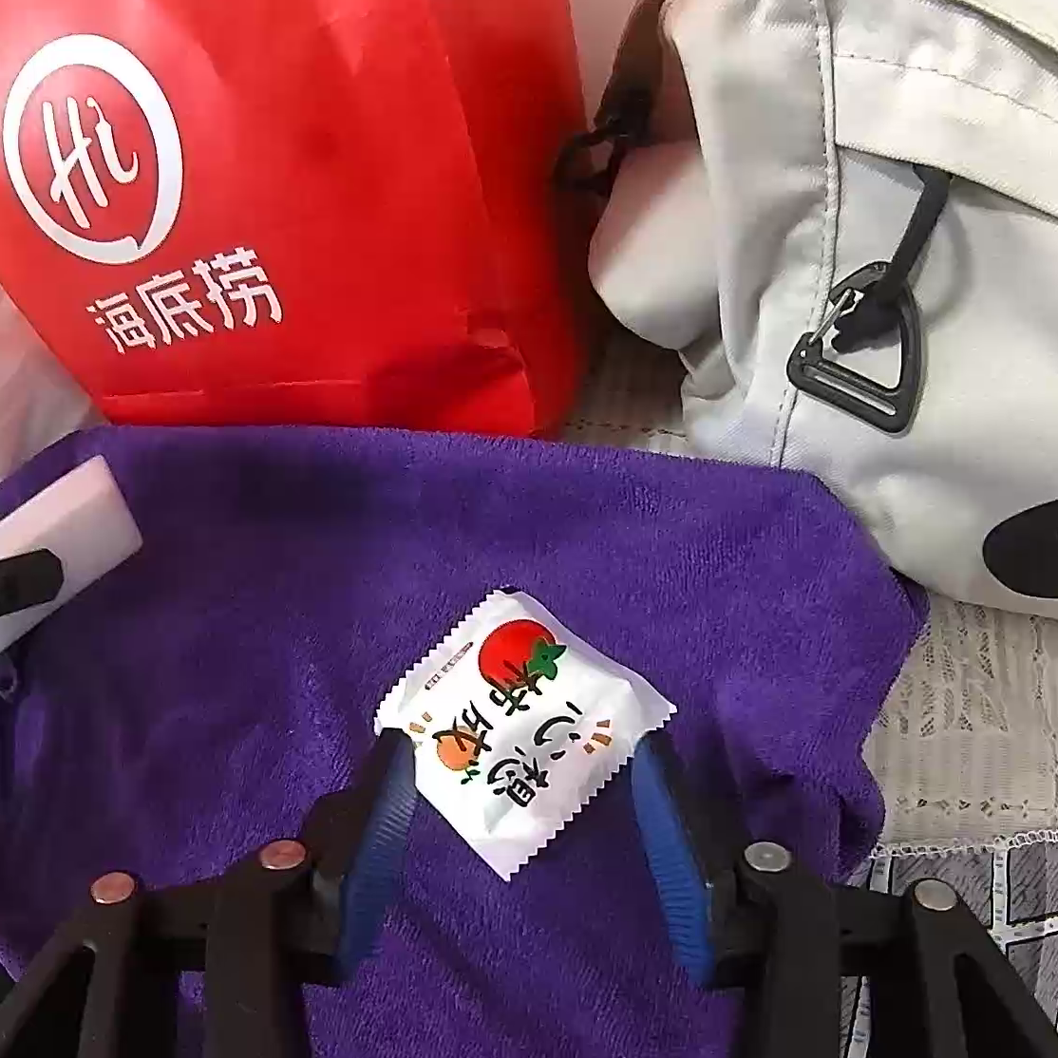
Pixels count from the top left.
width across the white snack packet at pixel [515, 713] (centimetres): 5.9
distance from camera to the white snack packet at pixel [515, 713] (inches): 5.9
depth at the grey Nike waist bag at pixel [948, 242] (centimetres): 8.3
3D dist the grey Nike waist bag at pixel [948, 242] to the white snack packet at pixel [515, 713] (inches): 6.1
